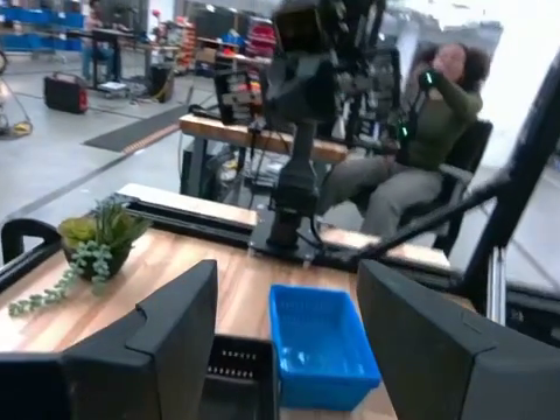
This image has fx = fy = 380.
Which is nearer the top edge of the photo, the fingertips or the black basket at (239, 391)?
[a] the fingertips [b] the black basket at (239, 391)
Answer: a
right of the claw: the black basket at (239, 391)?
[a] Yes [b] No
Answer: b
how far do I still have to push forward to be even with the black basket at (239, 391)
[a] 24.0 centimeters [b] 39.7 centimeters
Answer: a
